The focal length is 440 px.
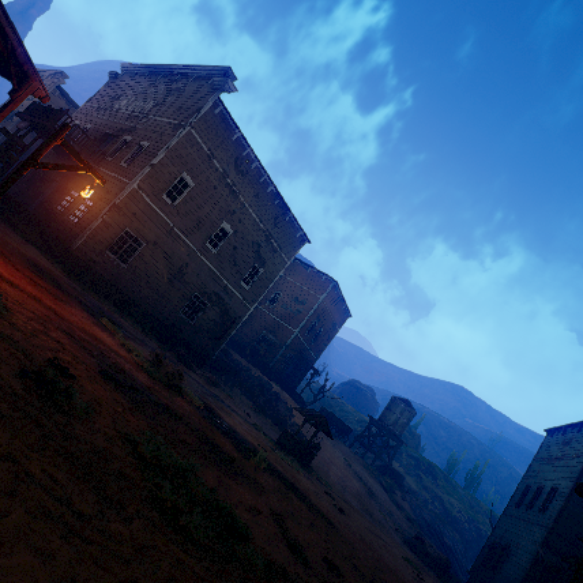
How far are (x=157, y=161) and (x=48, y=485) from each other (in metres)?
18.8

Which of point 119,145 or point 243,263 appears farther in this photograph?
point 243,263

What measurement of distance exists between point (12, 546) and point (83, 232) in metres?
18.6

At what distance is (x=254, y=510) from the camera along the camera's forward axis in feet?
23.7

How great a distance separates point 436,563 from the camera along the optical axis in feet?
81.4

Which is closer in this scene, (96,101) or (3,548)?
(3,548)

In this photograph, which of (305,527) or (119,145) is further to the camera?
(119,145)

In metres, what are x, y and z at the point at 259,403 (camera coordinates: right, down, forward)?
(-2.43, 7.65, 31.02)

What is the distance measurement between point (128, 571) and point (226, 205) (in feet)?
71.9

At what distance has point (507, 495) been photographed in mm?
77542

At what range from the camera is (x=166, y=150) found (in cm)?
2001

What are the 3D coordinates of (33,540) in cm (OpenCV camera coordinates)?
(-163, 155, 274)

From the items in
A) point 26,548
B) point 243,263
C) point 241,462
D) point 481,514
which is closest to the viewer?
point 26,548

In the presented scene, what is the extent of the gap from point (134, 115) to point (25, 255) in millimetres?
13593

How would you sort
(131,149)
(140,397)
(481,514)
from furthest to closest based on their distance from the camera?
(481,514), (131,149), (140,397)

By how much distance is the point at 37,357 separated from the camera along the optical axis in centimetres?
576

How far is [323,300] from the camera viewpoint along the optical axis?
41863 mm

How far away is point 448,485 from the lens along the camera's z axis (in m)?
54.5

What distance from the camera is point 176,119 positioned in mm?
21167

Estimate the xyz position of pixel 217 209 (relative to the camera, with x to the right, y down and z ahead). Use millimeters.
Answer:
(-4215, -4649, 23508)

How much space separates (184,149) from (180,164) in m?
0.76

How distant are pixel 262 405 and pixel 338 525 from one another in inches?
738

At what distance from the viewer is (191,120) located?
66.7 feet
